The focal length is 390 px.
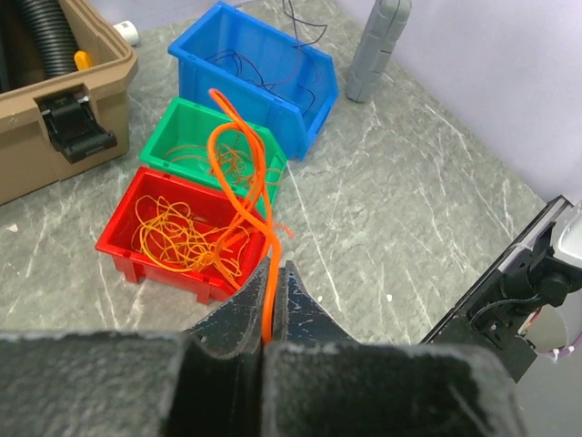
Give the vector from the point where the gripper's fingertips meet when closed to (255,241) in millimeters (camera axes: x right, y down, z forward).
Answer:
(-41, 11, 358)

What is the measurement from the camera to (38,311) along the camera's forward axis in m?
0.446

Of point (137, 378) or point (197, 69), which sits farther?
point (197, 69)

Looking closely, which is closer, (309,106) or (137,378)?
(137,378)

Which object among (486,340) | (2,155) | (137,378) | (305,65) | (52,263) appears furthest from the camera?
(305,65)

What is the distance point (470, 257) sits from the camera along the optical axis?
0.643 m

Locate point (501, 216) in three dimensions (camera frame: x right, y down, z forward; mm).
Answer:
(385, -4, 707)

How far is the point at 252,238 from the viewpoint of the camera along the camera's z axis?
519 millimetres

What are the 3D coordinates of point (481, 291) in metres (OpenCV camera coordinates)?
(0.300, 0.115, 0.609)

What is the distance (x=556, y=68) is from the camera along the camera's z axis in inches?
26.58

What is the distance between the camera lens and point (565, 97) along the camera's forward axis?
2.251 feet

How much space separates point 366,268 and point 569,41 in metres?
0.514

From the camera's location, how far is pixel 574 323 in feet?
2.046

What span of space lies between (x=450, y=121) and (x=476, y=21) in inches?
7.44

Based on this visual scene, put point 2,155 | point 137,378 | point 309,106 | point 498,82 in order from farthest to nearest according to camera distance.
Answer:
point 498,82, point 309,106, point 2,155, point 137,378

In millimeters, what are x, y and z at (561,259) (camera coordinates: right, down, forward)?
(347, 53, 492)

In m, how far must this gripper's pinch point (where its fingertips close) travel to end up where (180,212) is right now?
0.408

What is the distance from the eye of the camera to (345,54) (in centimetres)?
83.0

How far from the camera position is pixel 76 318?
45.2cm

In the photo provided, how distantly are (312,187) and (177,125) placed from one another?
0.224 meters

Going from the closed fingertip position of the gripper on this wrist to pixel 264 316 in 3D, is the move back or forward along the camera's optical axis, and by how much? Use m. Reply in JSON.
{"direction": "back", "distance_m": 0.059}

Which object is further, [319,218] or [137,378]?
[319,218]

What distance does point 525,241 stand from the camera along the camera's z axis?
690 mm

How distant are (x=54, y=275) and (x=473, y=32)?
0.816m

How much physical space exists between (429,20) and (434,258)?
0.510m

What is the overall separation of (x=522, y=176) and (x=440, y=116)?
214 mm

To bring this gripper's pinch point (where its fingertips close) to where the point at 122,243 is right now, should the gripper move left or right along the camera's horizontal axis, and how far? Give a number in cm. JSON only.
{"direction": "left", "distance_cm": 19.6}
